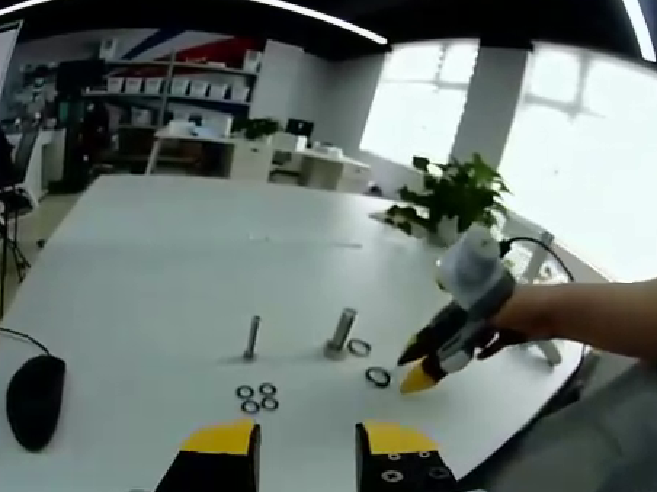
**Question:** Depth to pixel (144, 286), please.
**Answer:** About 40.1cm

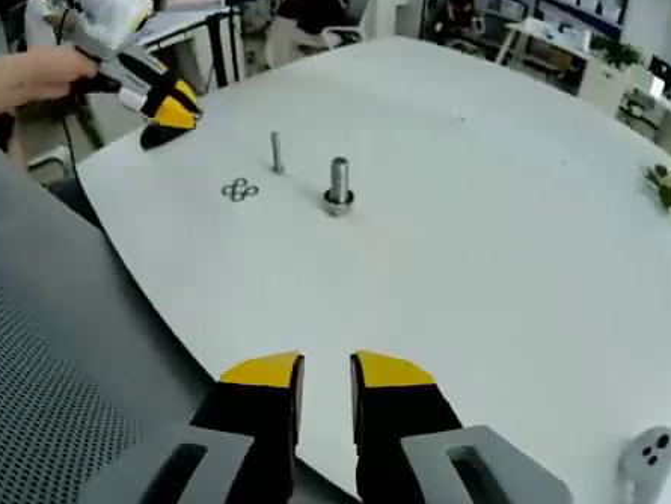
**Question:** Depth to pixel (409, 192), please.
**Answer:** About 40.2cm

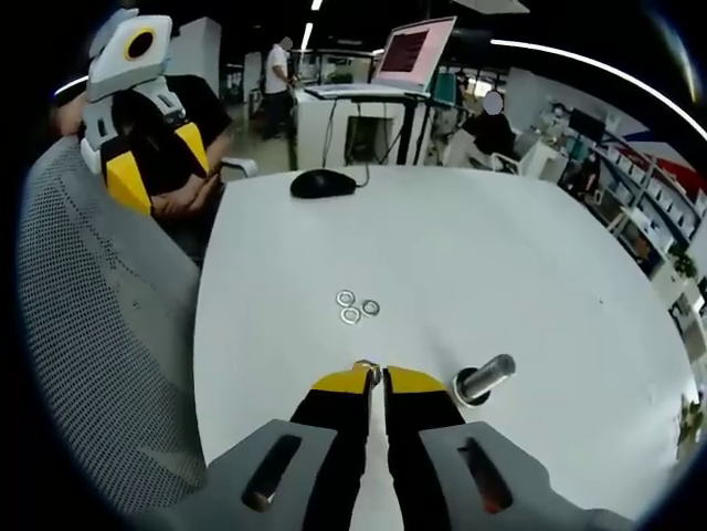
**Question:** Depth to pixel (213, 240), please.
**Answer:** About 27.1cm

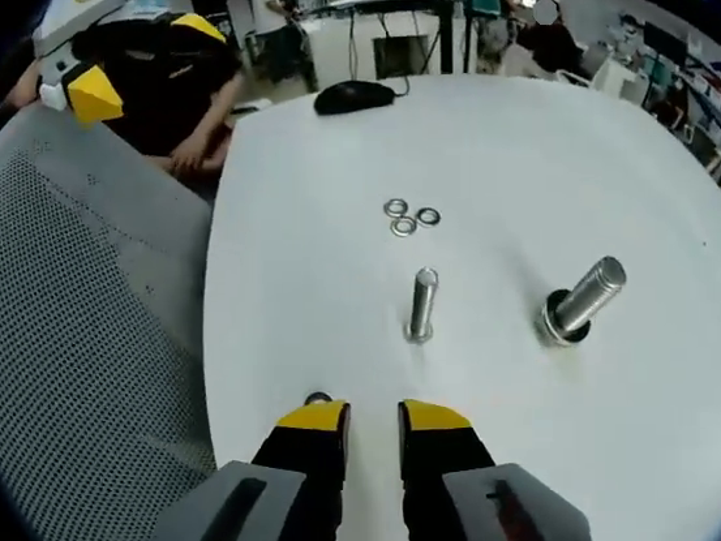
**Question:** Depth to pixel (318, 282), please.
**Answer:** About 18.4cm

